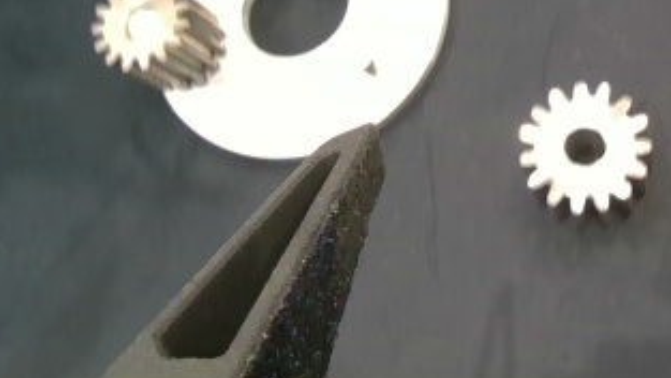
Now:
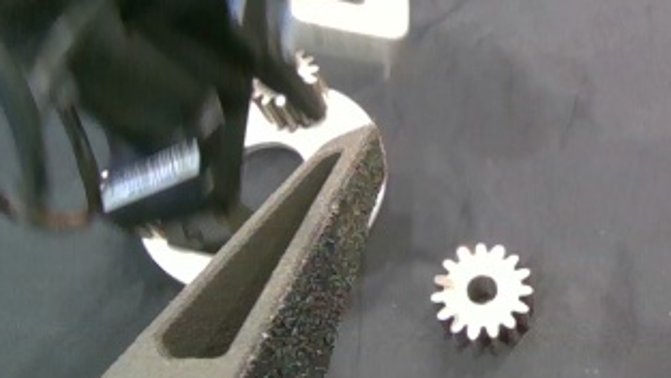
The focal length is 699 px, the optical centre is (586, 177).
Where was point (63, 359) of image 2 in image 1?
[99, 236]
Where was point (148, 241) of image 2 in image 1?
[171, 94]
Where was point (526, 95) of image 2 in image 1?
out of view
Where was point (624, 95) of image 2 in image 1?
out of view
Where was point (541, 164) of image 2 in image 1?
out of view
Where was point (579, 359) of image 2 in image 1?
out of view
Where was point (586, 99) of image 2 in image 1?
out of view
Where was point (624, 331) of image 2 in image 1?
out of view
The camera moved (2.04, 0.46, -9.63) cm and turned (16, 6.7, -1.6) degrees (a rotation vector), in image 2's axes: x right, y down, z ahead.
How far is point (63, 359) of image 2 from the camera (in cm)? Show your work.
Same point in image 1: (99, 236)
Lens distortion: too large to triangulate
Estimated depth ~ 35.4 cm
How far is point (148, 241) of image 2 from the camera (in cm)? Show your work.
Same point in image 1: (171, 94)
Lens distortion: small
Corrected for the turn = (171, 94) rotated by (-16, -6.7, 1.6) degrees = (50, 278)
Shift in x = 50 - 148 = -98 px
Pixels from centre = 50 - 586 = -536 px
Depth = (focal length * move right - pixels from centre * move ahead) / shift = (699 * 2.04 - (-536) * (-9.63)) / (-98) = (1425.96 - 5161.68) / (-98) = -3735.72 / (-98) = 38.1 cm
